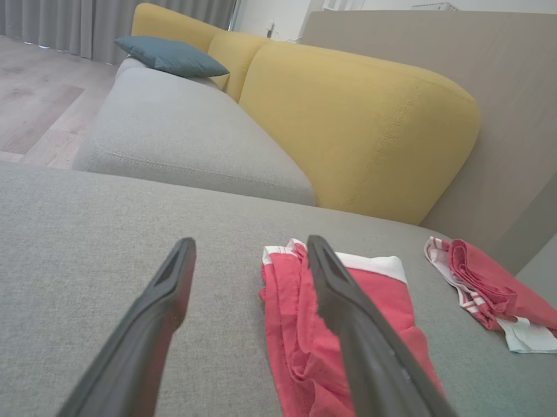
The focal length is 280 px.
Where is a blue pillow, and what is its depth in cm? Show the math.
Location: (170, 57)
Edges: (115, 40), (228, 72)
Apparent size = √((228 - 115)² + (72 - 40)²) = 117 px
Real size ≈ 65.8 cm
Distance = focal length × real size / apparent size = 280 × 65.8 / 117 = 157.5 cm
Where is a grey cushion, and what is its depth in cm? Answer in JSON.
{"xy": [176, 136], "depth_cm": 63.7}
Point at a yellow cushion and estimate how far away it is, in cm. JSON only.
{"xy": [372, 120], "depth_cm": 65.7}
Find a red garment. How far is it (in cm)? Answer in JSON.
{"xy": [307, 365], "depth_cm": 18.7}
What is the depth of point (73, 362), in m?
0.175
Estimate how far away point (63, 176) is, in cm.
36.4
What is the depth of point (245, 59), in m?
1.556
